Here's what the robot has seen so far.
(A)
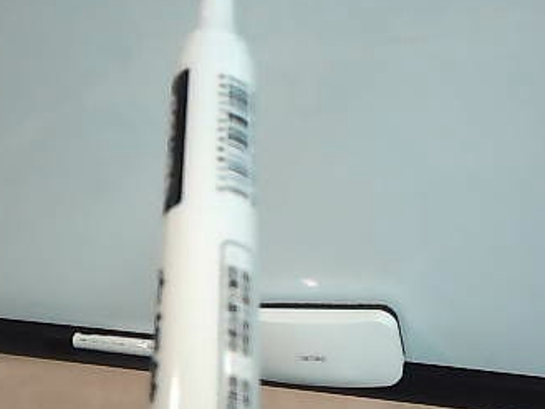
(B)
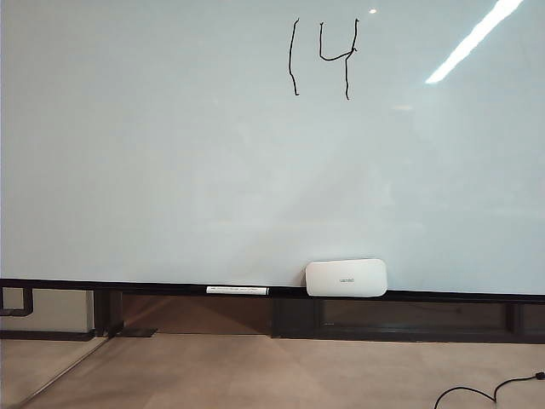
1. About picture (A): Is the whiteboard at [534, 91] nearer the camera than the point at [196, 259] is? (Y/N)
N
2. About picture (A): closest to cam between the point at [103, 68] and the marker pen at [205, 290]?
the marker pen at [205, 290]
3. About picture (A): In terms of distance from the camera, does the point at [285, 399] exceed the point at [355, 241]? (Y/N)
Y
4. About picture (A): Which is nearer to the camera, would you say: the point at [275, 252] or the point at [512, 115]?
the point at [512, 115]
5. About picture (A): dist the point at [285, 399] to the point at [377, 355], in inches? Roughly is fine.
41 inches
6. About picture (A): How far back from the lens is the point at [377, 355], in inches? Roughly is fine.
21 inches
